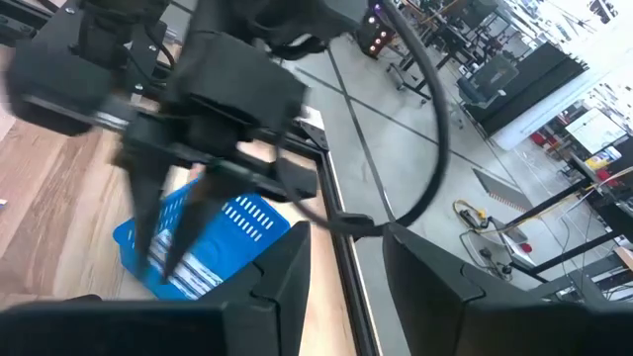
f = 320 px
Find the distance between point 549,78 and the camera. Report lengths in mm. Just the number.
4585

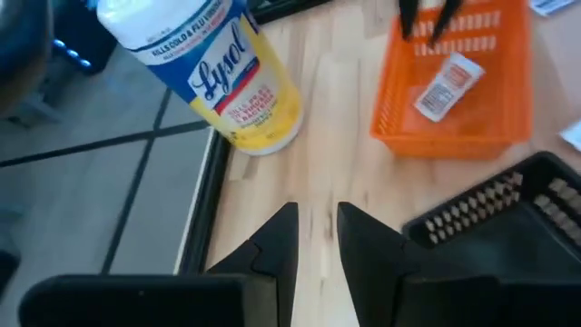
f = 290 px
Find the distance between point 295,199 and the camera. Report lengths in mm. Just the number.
328

